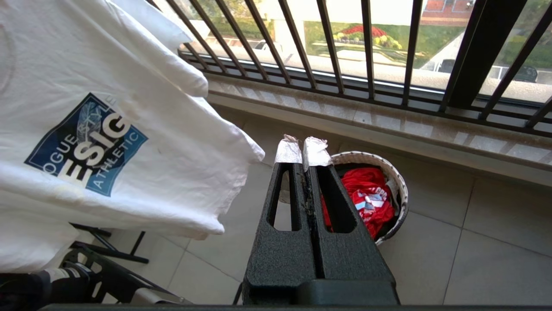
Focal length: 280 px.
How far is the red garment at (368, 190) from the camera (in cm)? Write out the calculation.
Actual size ≈ 21.8 cm
Endpoints: (357, 168), (385, 222)
Size in the image = √((385 − 357)² + (222 − 168)²) = 61 px
Depth = focal length × actual size ÷ size in the image = 280 × 21.8 ÷ 61 = 100.1 cm
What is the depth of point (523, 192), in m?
1.074
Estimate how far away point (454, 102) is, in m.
0.959
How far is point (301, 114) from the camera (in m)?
1.279
